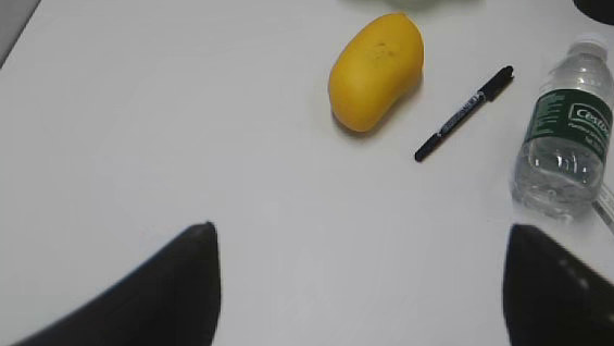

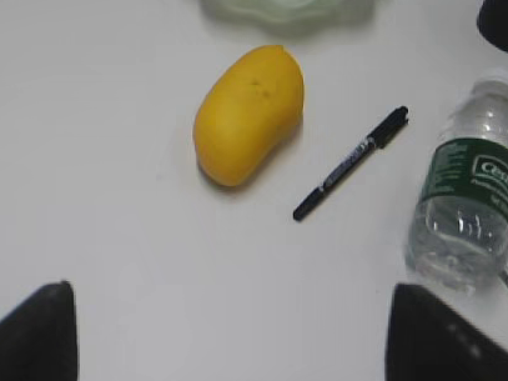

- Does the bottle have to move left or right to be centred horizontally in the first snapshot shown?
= left
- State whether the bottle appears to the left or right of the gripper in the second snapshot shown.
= right
